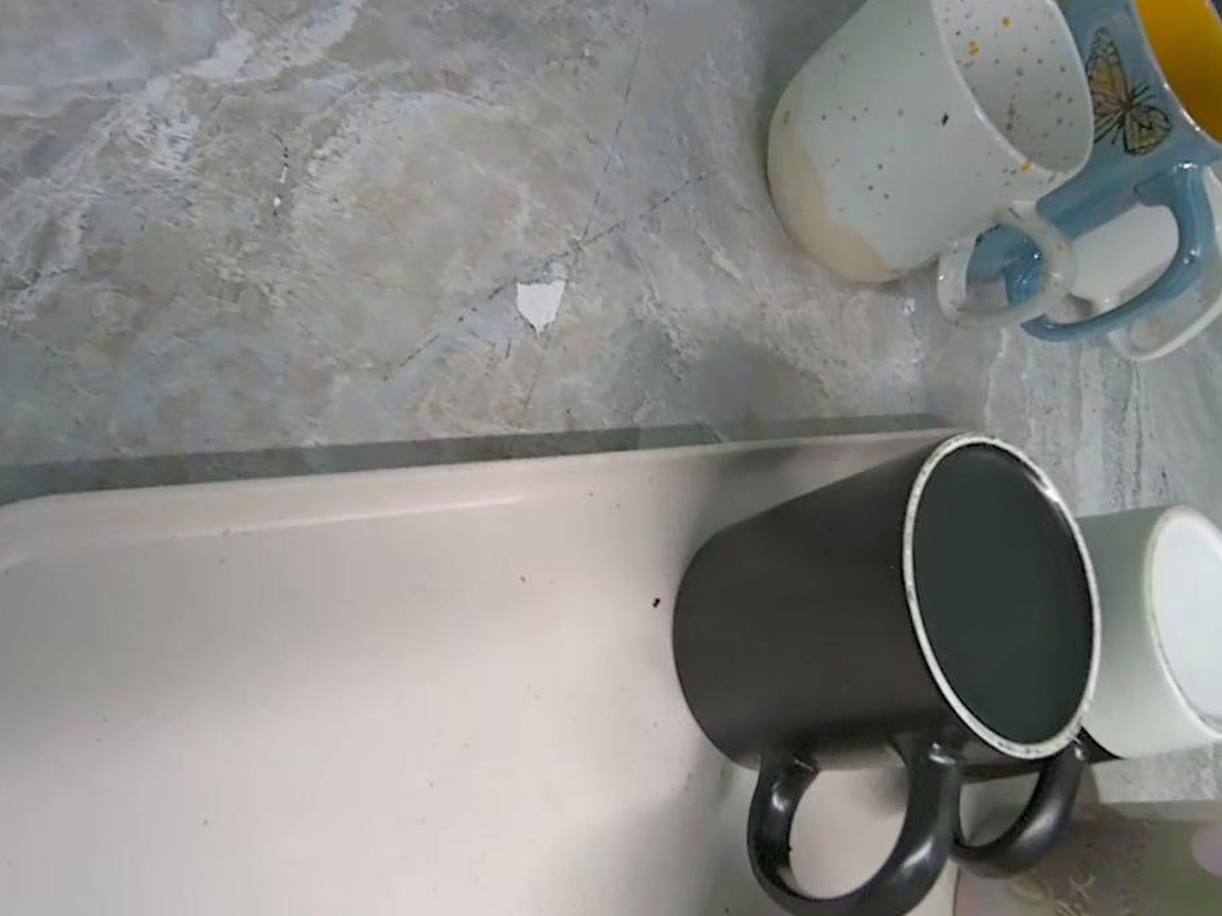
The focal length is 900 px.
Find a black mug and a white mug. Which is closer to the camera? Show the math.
Black mug: at (883, 617), depth ≈ 21.4 cm
White mug: at (927, 129), depth ≈ 29.8 cm
Compare the depths: 21.4 < 29.8
Closer to the camera: black mug
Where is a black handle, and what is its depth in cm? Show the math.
Pixel: (1016, 850)
Endpoints: (973, 871), (1089, 767)
Size in pixels = √((1089 - 973)² + (871 - 767)²) = 156 px
Actual size ≈ 4.7 cm
Depth = focal length · actual size / size in pixels = 900 · 4.7 / 156 = 27.1 cm
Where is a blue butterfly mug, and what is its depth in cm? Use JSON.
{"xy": [1158, 157], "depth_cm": 34.3}
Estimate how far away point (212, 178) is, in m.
0.240
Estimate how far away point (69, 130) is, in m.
0.223
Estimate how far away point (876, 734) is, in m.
0.230
